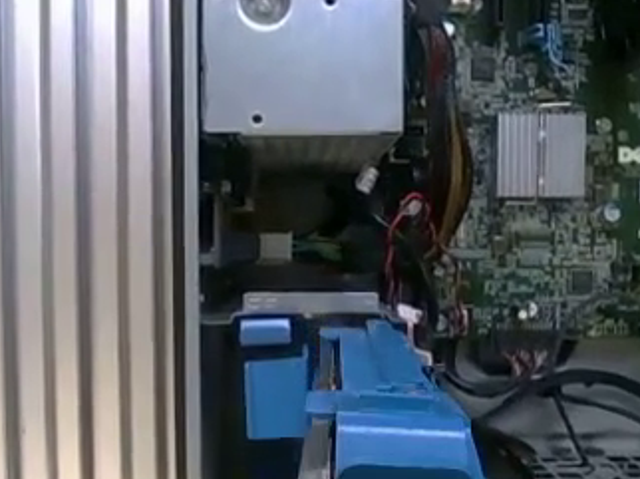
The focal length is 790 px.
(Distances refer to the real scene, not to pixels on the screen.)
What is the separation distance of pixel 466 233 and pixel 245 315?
17.0cm

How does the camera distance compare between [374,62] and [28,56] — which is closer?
[374,62]

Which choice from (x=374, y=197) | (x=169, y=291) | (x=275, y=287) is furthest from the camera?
(x=169, y=291)

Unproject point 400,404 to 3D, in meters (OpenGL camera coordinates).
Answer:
(0.014, -0.028, -0.132)

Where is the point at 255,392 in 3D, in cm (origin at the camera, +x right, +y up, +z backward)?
(-2.1, -5.0, -25.5)

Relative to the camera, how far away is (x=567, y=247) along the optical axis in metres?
0.394

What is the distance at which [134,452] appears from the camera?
0.414 meters

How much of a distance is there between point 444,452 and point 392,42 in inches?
6.32

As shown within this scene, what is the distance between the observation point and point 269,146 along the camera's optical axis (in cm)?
27.6

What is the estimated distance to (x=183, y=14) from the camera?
0.239 meters

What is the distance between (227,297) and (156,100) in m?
0.175

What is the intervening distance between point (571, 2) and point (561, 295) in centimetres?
14.4

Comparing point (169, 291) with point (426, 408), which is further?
point (169, 291)

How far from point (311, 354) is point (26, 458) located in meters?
0.231

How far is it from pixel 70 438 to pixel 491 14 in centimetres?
30.7

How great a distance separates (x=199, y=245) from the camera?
0.267m

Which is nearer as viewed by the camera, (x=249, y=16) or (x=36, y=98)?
(x=249, y=16)

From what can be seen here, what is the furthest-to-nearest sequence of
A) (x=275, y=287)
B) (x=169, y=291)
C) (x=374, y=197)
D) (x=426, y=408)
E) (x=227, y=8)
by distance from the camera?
(x=169, y=291) > (x=374, y=197) > (x=275, y=287) > (x=227, y=8) > (x=426, y=408)

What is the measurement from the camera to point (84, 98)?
410 mm

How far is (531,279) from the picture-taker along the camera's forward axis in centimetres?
39.3

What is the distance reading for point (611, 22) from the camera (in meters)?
0.369

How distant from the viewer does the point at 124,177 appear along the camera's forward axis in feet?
1.351

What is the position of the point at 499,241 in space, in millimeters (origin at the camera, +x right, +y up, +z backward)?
(89, -1, -390)
